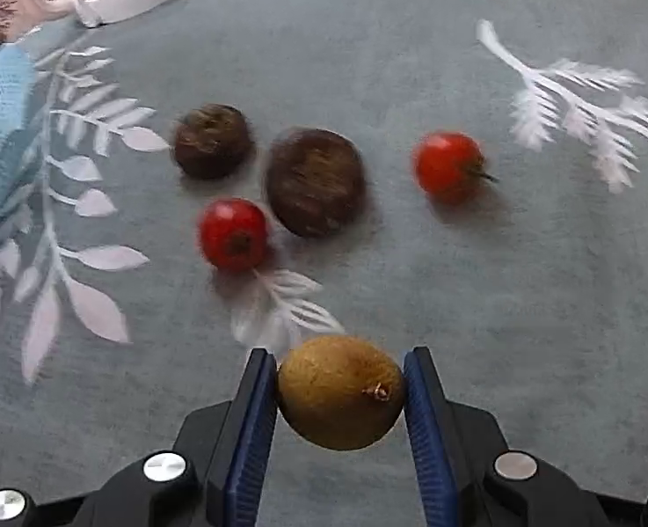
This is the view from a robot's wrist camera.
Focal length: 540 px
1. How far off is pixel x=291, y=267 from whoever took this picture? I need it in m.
Estimated at 0.211 metres.
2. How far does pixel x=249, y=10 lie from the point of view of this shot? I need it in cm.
I'd say 37.0 centimetres.
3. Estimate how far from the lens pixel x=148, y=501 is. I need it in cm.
Looks like 7.0 centimetres.
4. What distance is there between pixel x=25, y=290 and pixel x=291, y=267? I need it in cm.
It comes to 13.8 centimetres.
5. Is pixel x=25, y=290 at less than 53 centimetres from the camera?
yes
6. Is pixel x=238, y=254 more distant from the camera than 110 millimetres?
yes
